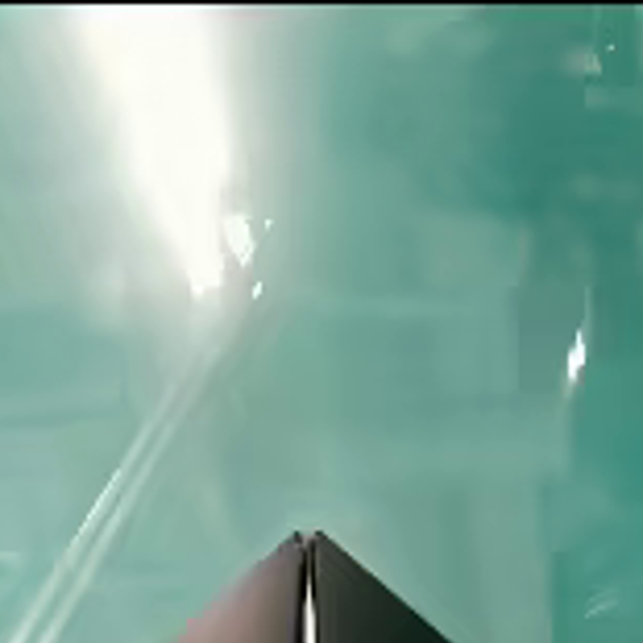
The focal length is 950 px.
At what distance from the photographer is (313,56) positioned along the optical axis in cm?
22.4

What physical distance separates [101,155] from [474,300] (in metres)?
0.100

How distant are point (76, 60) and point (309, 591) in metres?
0.147

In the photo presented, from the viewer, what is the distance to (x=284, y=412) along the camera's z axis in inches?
10.40

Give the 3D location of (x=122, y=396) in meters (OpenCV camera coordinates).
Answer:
(-0.057, 0.021, 0.269)

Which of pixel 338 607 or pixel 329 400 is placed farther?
pixel 329 400

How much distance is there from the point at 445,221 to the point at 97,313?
3.80 inches

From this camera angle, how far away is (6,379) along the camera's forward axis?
0.273m

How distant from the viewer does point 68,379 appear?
0.269 metres

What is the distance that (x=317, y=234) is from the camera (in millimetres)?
244

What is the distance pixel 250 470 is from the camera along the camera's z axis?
27.4 centimetres

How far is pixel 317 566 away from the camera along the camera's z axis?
145mm

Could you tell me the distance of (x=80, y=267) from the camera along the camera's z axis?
253mm

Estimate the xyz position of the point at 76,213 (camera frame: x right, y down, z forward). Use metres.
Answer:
(-0.063, -0.028, 0.246)

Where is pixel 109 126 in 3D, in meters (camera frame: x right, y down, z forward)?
(-0.052, -0.048, 0.236)

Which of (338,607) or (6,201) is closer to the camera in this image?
(338,607)

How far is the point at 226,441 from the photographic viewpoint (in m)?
0.271

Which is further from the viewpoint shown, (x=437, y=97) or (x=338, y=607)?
(x=437, y=97)

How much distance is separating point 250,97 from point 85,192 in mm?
50

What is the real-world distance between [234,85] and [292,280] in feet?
0.167

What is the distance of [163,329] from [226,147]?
54 mm
